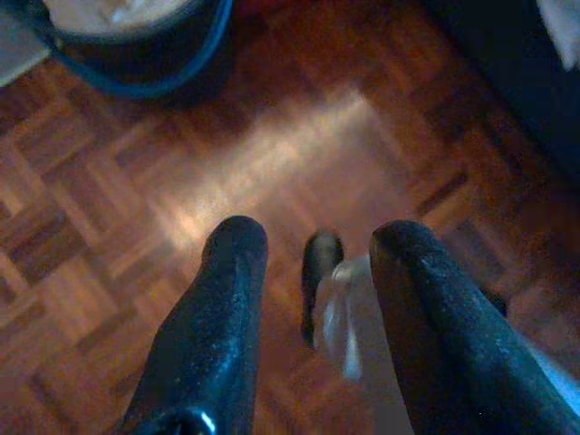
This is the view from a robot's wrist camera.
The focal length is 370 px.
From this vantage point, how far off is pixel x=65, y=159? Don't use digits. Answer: twenty-six inches
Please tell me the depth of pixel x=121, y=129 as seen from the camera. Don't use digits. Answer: twenty-six inches
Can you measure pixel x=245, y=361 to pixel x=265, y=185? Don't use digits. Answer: twenty-four inches
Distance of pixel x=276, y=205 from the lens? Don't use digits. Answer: twenty-six inches
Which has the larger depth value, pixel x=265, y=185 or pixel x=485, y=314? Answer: pixel x=265, y=185
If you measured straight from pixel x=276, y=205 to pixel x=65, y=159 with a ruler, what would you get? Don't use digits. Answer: fifteen inches
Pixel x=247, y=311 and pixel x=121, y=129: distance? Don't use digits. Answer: twenty-seven inches
